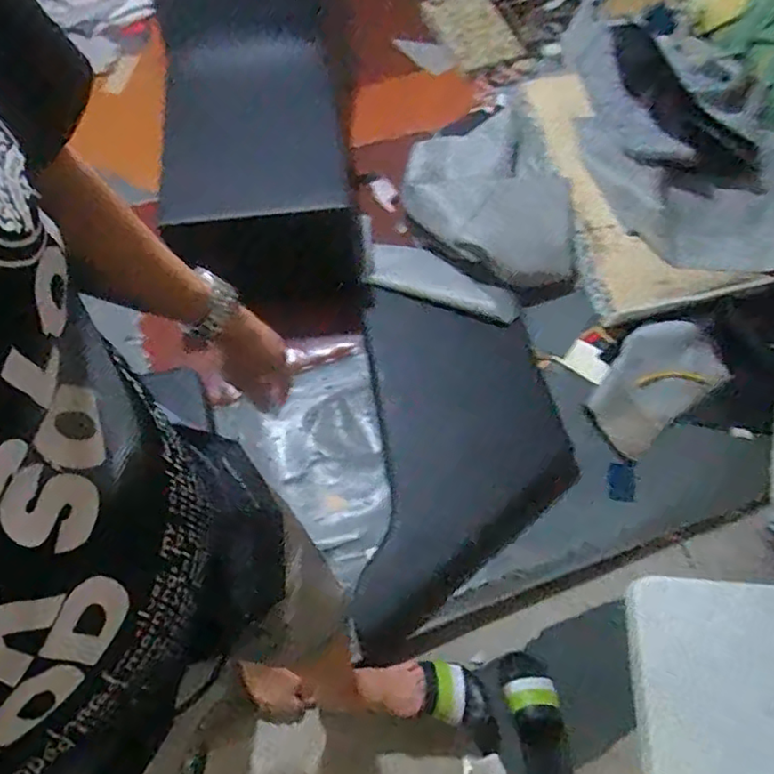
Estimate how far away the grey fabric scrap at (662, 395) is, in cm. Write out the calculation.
Opposite edges: (598, 429), (707, 333)
Actual size ≈ 33.1 cm
Size in pixels = sqrt((707 - 598)^2 + (429 - 333)^2) = 145 px
Focal length ≈ 600 px
Depth = focal length * actual size / size in pixels = 600 * 33.1 / 145 = 137.0 cm
